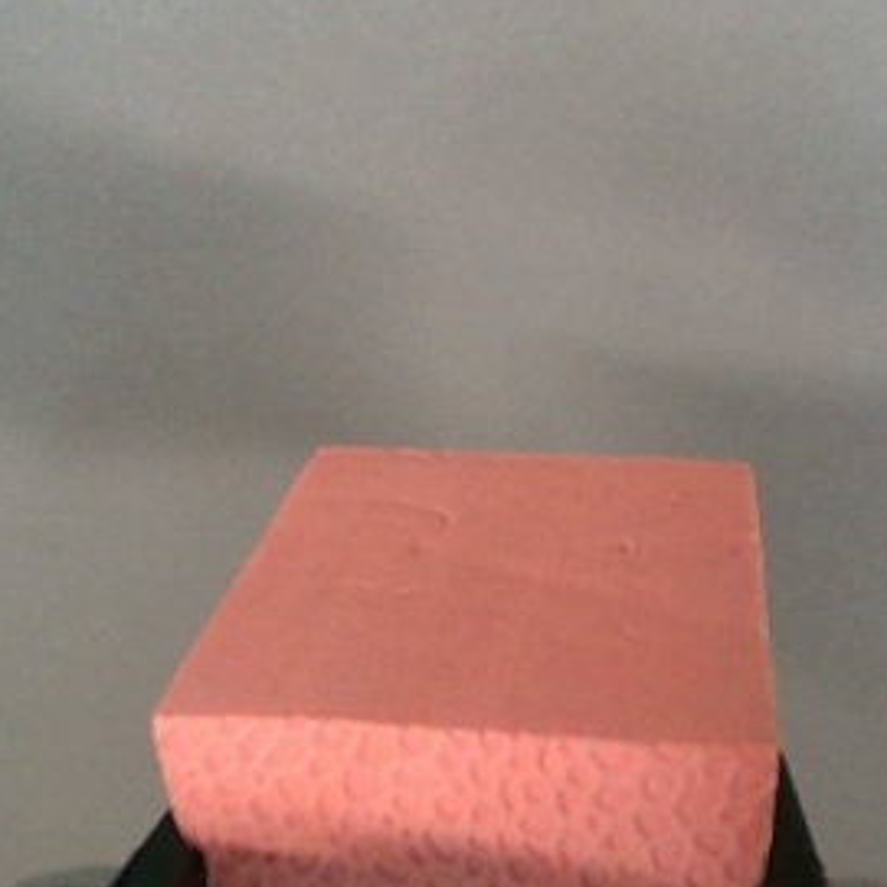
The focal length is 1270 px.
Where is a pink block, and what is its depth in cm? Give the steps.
Pixel: (469, 721)
Edge pixels: (168, 793), (774, 793)
Apparent size = 774 - 168 = 606 px
Real size ~ 6.1 cm
Distance from the camera = focal length * real size / apparent size = 1270 * 6.1 / 606 = 12.8 cm
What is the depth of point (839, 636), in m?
0.328
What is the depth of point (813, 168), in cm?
29.1
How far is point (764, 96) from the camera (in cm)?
28.6
